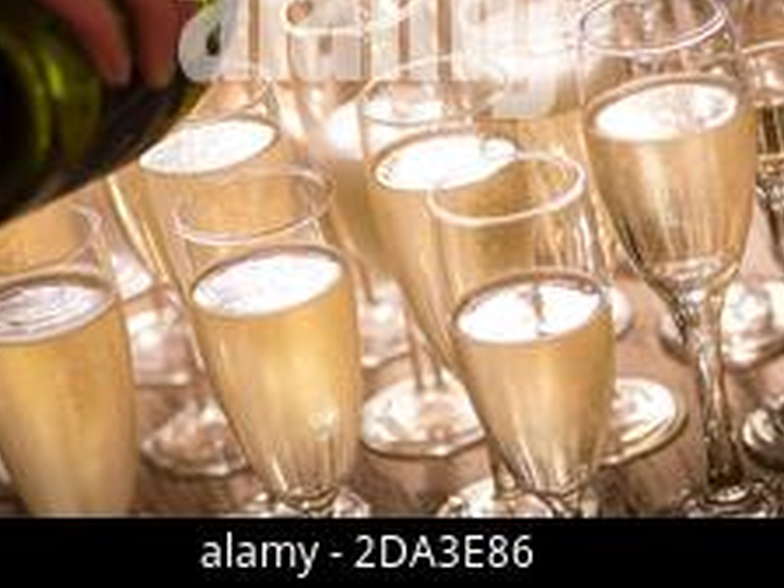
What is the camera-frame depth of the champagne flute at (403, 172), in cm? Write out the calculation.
Opposite edges: (424, 58), (493, 517)
Physical size across the line of sight ≈ 25.4 cm
Apparent size = √((493 - 424)² + (517 - 58)²) = 464 px
Focal length ≈ 2700 px
Distance = focal length · physical size / apparent size = 2700 · 25.4 / 464 = 147.8 cm
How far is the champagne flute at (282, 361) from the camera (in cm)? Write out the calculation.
Opposite edges: (243, 171), (330, 516)
Physical size across the line of sight ≈ 18.8 cm
Apparent size = √((330 - 243)² + (516 - 171)²) = 356 px
Distance = focal length · physical size / apparent size = 2700 · 18.8 / 356 = 142.6 cm
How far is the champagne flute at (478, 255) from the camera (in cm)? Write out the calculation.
Opposite edges: (529, 152), (552, 514)
Physical size across the line of sight ≈ 18.3 cm
Apparent size = √((552 - 529)² + (514 - 152)²) = 363 px
Distance = focal length · physical size / apparent size = 2700 · 18.3 / 363 = 136.1 cm
